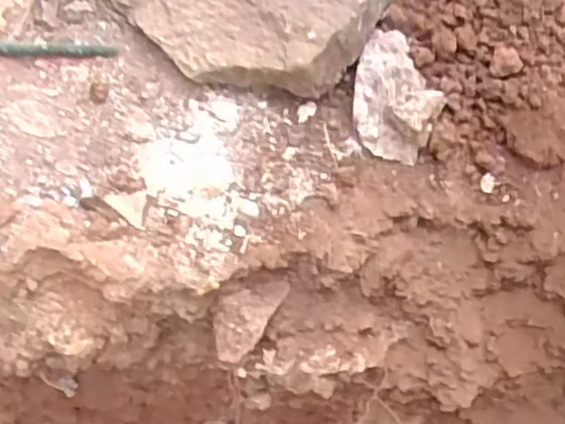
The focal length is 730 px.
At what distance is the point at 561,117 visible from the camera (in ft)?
1.384

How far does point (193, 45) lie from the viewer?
44.7 cm

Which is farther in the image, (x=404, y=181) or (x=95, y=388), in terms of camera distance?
(x=95, y=388)

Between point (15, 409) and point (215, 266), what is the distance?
0.202 meters

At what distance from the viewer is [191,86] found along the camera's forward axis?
1.503 ft

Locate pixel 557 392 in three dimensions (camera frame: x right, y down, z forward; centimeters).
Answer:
(20.2, 13.3, 52.9)

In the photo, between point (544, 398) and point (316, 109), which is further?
point (544, 398)

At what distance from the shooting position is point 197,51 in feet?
1.464

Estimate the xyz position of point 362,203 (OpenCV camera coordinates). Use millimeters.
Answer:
(48, -5, 435)

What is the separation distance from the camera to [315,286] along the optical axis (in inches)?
17.66

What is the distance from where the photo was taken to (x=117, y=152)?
17.37 inches

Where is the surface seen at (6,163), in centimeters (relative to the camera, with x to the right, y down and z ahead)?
(-15.7, -2.8, 42.4)

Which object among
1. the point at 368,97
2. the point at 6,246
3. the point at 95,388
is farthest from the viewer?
the point at 95,388

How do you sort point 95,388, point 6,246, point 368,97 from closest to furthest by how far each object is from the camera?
point 6,246 → point 368,97 → point 95,388

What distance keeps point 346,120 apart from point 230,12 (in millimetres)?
97

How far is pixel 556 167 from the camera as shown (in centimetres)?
43.4

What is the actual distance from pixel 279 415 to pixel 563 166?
269 millimetres

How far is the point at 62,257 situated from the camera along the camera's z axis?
0.393 metres

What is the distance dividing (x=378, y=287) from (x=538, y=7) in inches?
7.84

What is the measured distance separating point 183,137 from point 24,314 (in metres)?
0.136

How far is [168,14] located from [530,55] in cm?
22.3

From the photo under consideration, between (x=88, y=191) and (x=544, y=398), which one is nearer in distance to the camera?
(x=88, y=191)

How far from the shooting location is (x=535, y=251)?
0.450 metres
